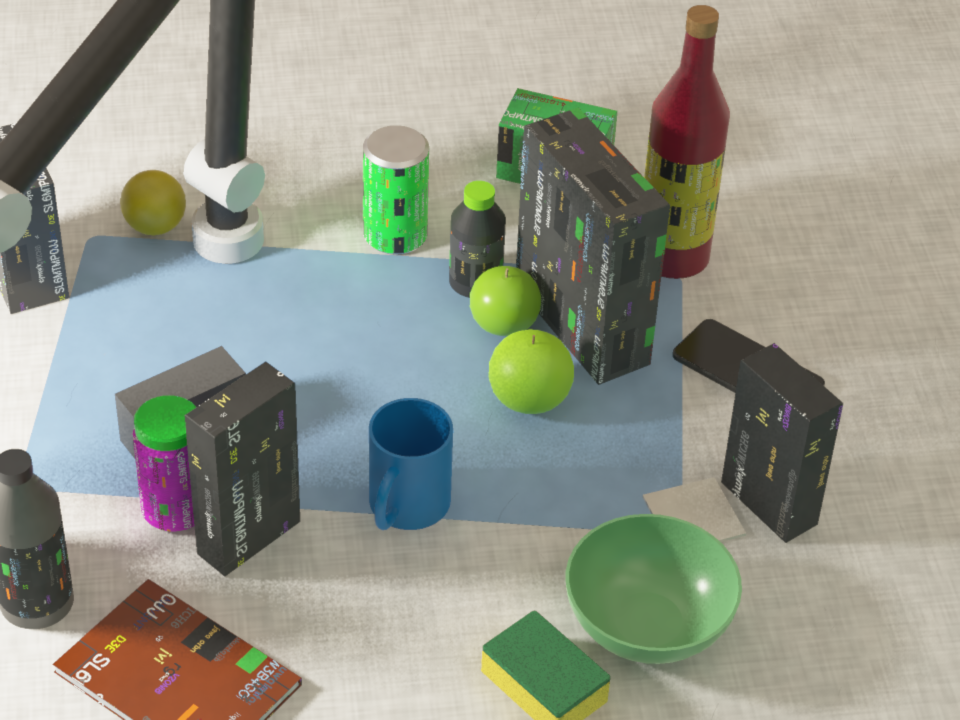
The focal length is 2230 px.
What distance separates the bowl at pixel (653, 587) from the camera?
about 1.97 m
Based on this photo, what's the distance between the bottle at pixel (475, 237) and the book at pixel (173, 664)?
about 0.54 m
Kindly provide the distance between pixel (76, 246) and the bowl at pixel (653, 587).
about 0.71 m
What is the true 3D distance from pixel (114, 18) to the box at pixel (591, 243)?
about 0.48 m
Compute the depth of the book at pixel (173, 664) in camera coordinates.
about 1.89 m
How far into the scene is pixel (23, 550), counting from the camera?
about 1.85 m
